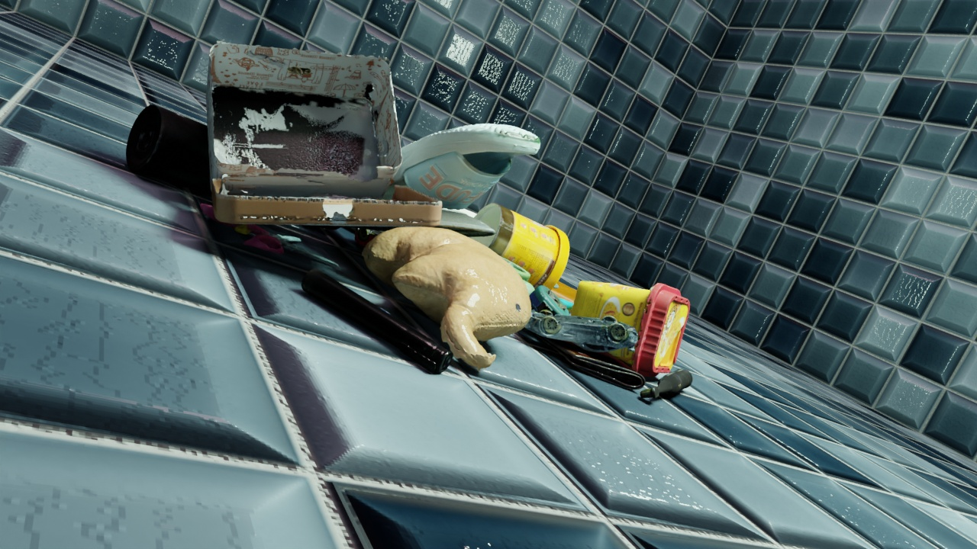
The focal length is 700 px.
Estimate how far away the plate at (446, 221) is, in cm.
76.4
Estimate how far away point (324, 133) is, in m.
0.579
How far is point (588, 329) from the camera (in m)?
0.729
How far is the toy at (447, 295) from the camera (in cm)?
62.5
